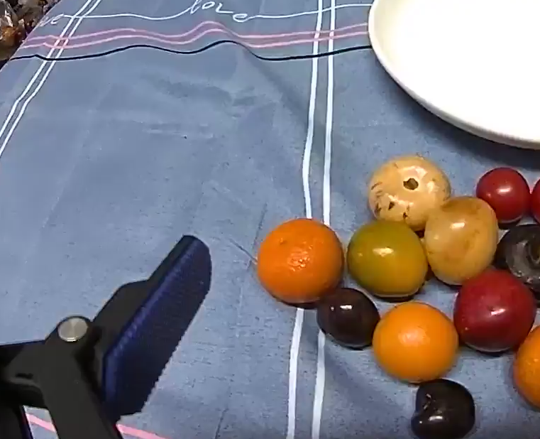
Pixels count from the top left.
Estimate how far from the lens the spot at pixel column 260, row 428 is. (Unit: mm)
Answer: 193
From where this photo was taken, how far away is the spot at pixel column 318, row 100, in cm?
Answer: 31.7
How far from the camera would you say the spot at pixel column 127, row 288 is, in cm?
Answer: 9.7
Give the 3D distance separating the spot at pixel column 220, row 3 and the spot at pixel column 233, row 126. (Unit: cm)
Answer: 18.7
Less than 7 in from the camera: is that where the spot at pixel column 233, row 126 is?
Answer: no
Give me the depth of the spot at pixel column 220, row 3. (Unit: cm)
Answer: 41.2
